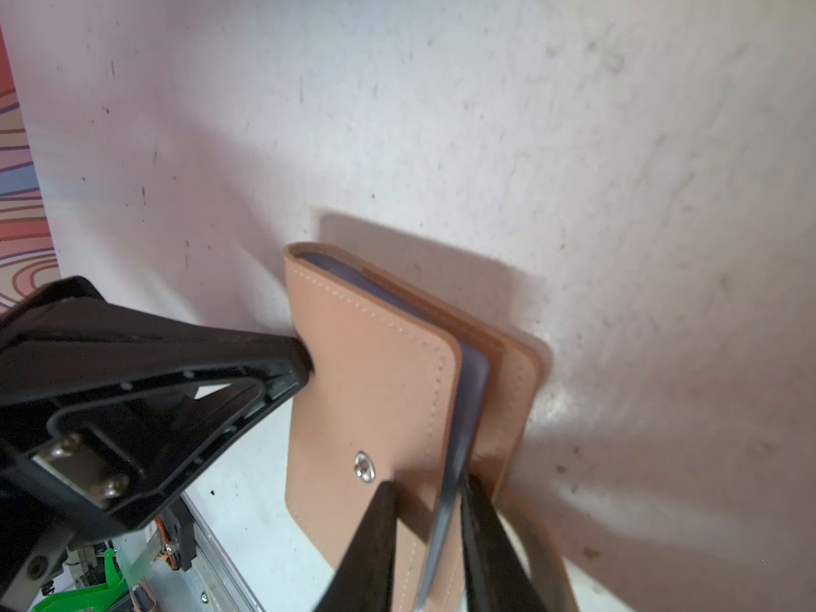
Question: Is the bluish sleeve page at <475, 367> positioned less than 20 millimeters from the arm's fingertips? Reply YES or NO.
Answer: NO.

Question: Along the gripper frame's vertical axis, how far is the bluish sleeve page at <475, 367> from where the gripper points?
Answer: 36 millimeters up.

